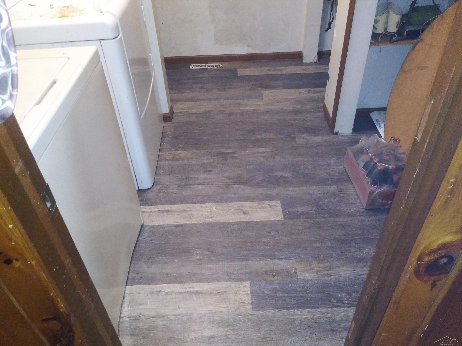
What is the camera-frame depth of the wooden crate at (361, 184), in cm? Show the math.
Edge pixels: (343, 162), (391, 205)
Physical size parallel to the image plane ≈ 35.8 cm
Size in the image = sqrt((391 - 343)^2 + (205 - 162)^2) = 64 px
Focal length ≈ 360 px
Distance from the camera = focal length * physical size / size in the image = 360 * 35.8 / 64 = 201.4 cm
